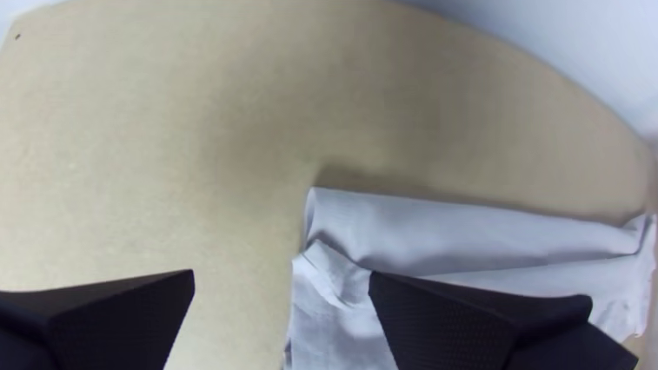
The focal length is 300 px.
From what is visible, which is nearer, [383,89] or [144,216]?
[144,216]

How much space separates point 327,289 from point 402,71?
0.148 metres

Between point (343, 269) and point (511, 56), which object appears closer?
point (343, 269)

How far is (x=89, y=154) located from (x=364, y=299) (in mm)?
184

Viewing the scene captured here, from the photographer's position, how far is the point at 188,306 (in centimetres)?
9.2

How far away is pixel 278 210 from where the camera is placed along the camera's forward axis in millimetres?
158

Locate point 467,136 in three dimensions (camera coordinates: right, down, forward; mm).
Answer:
(99, -35, 196)

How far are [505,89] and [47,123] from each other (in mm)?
350

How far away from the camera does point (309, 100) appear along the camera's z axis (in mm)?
172

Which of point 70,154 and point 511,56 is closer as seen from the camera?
point 70,154

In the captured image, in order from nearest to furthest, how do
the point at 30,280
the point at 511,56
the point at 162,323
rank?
the point at 162,323 < the point at 30,280 < the point at 511,56

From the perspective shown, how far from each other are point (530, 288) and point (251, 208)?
0.733ft

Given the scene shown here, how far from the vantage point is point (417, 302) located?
0.079 metres

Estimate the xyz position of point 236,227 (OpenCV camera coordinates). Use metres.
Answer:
(-0.048, 0.023, 0.151)

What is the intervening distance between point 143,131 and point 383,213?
0.146 meters

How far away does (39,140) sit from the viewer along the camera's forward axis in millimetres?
127

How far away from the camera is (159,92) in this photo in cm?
15.2

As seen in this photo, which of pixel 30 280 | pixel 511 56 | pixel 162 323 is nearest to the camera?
pixel 162 323

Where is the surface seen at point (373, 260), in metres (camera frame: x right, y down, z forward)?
(0.026, 0.042, 0.165)

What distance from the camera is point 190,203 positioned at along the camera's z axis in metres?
0.147

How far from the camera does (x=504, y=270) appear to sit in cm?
18.8

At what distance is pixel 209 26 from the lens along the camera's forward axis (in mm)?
165

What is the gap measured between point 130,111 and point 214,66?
0.189 ft
